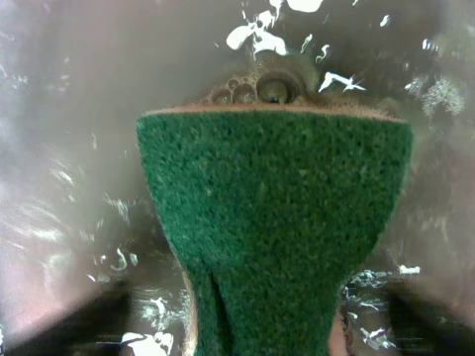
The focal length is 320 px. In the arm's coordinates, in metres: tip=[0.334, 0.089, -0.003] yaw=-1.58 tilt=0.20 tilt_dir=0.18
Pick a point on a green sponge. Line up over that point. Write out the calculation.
Green sponge: at (275, 178)
Where the gripper would land: (257, 294)
Error right in the image ≈ 0.005 m
Error up in the image ≈ 0.040 m
Image right, in the arm's axes = (cos(yaw), sin(yaw)) = (cos(-1.58), sin(-1.58)) = (-0.009, -1.000)
Image up, in the arm's axes = (-sin(yaw), cos(yaw)) = (1.000, -0.009)
Move = error right × image right + error up × image up = 0.005 × (-0.009, -1.000) + 0.040 × (1.000, -0.009) = (0.040, -0.005) m
New position = tip + move = (0.334, 0.089) + (0.040, -0.005) = (0.374, 0.084) m
Length of the move = √(0.040² + (-0.005)²) = 0.040 m
Lined up already (within 0.02 m)? 0.040 ≥ 0.02, so no
